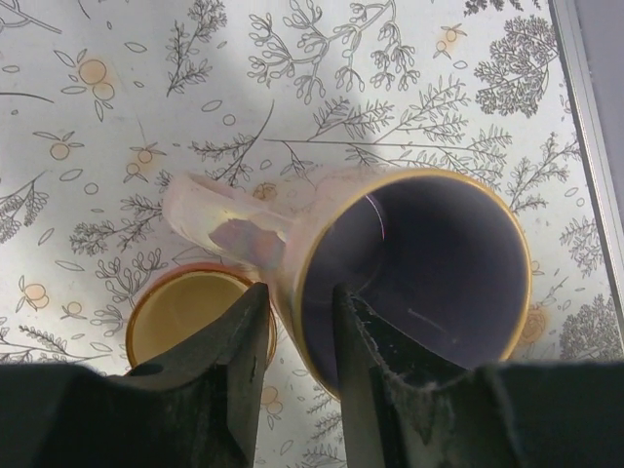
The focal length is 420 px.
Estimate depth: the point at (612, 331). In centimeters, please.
That's 32.3 cm.
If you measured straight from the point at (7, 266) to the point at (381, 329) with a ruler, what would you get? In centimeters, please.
Somewhere around 20.0 cm.
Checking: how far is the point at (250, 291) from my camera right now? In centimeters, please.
The point at (250, 291) sits about 13.1 cm away.
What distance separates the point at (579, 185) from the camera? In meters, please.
0.294 m, roughly.
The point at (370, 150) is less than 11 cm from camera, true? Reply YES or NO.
NO
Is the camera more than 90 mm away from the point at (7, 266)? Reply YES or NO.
YES
